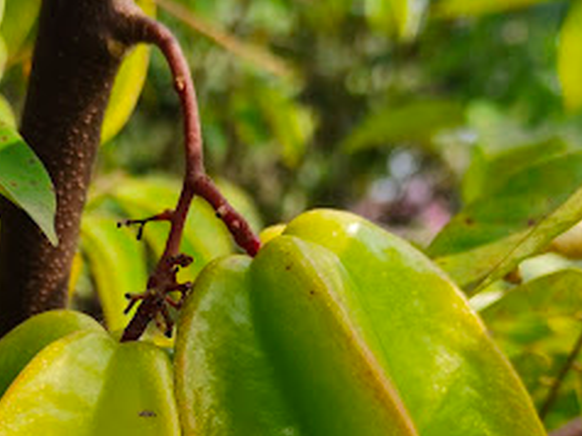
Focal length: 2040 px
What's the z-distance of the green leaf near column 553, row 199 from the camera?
39.0 cm
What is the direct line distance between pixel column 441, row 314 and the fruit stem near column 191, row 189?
4.8 cm
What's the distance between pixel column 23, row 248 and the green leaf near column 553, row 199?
10.2 cm
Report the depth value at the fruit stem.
35.0 cm
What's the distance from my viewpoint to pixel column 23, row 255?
38.1 cm
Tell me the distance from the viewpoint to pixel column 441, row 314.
34.6 cm
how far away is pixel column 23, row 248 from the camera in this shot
38.0 cm
